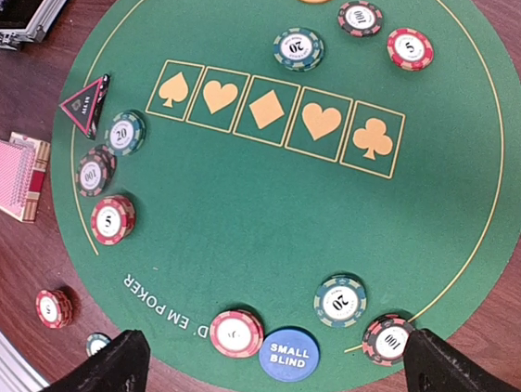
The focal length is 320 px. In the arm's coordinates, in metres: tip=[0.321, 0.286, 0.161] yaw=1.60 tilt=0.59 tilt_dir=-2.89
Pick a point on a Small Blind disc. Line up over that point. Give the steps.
Small Blind disc: at (287, 354)
Spot straight below the gripper: (303, 287)
Gap right in the image ~ -0.013 m
Gap up in the image ~ -0.056 m
Image right, in the arm's axes = (cos(yaw), sin(yaw)) = (cos(1.60), sin(1.60)) = (-0.029, 1.000)
Image up, in the arm's axes = (-sin(yaw), cos(yaw)) = (-1.000, -0.029)
Move = gap right * image right + gap up * image up = -0.013 * (-0.029, 1.000) + (-0.056) * (-1.000, -0.029) = (0.056, -0.011) m
New position = tip + move = (0.321, 0.286) + (0.056, -0.011) = (0.377, 0.275) m
Length of the move = sqrt(0.056**2 + (-0.011)**2) = 0.057 m
Lined up to begin with (within 0.02 m)? 0.057 >= 0.02, so no
